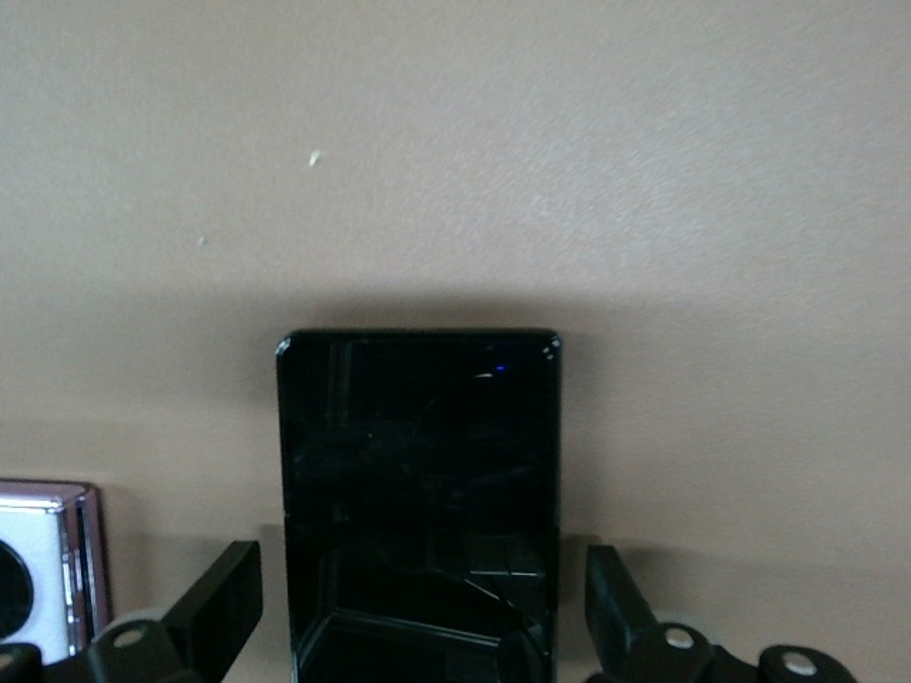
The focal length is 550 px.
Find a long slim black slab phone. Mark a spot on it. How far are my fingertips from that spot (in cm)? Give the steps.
Where the fingertips would meet: pixel (425, 556), depth: about 16.4 cm
Long slim black slab phone: pixel (422, 483), depth: about 13.1 cm
Ahead = object depth - fingertip depth = 13.1 - 16.4 = -3.3 cm
Right of the fingertips: about 0.1 cm
Down from the fingertips: about -3.0 cm
Total distance = sqrt(ahead^2 + right^2 + down^2) = sqrt((-3.3)^2 + 0.1^2 + (-3.0)^2) = 4.5 cm
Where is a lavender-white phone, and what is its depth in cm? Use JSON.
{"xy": [36, 569], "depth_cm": 14.7}
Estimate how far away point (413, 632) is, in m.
0.136
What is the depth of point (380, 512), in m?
0.133
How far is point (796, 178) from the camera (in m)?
0.129
